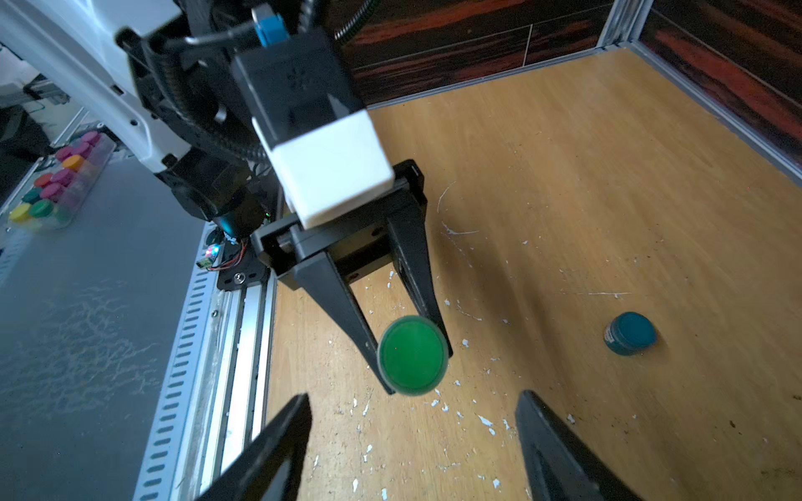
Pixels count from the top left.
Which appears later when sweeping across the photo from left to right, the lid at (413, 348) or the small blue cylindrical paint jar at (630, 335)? the small blue cylindrical paint jar
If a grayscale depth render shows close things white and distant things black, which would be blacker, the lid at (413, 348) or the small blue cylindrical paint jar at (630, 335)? the small blue cylindrical paint jar
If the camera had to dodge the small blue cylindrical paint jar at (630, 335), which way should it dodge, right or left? left
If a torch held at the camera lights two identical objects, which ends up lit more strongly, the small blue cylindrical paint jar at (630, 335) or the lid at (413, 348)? the lid
